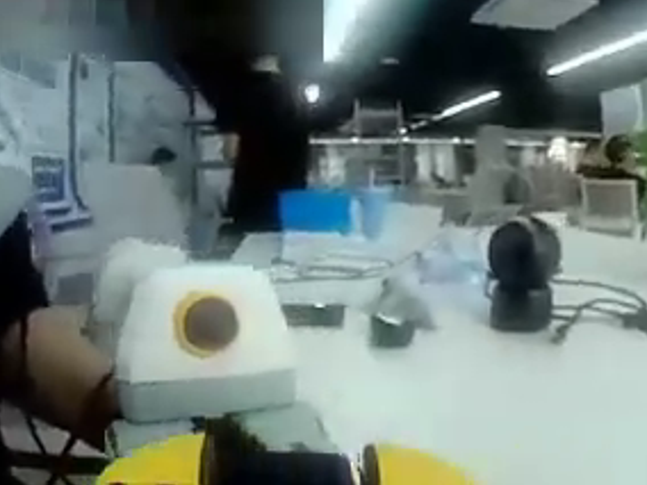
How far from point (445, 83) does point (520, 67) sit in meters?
0.939

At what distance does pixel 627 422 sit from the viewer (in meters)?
0.301

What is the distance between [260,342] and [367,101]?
5491mm

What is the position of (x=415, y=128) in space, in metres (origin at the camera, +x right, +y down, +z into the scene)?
(1.054, -1.285, 5.323)

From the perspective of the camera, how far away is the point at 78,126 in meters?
2.572

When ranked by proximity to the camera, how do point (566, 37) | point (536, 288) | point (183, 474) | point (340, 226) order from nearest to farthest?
1. point (183, 474)
2. point (536, 288)
3. point (340, 226)
4. point (566, 37)

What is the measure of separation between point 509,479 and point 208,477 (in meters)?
0.241

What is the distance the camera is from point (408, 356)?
48.9 cm

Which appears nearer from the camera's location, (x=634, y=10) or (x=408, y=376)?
(x=408, y=376)

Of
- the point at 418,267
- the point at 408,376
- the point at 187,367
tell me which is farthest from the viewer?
the point at 418,267

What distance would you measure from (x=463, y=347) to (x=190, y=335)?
0.391 meters

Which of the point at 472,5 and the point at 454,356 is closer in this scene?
the point at 454,356

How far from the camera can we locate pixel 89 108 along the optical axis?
273.9cm

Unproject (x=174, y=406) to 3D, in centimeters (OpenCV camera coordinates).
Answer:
(-6.0, 6.8, 18.3)

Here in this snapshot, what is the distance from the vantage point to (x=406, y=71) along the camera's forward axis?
534.8cm

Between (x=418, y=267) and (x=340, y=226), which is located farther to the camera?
(x=340, y=226)

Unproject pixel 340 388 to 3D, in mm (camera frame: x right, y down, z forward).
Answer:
(16, 130, 416)

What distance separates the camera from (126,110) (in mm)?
3355

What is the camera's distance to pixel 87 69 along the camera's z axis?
8.742 feet

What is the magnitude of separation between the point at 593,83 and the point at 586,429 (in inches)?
189.74

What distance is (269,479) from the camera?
0.094 m

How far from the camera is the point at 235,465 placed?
3.81 inches

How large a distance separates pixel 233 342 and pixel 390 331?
34.4cm
